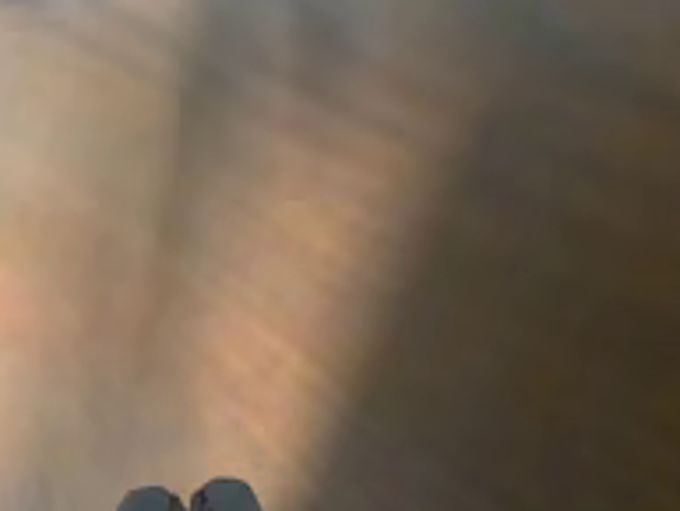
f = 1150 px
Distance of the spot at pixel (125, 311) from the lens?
421 mm
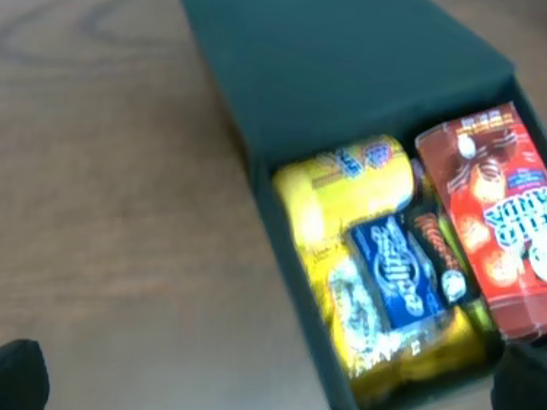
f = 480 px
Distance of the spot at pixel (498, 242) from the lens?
300 mm
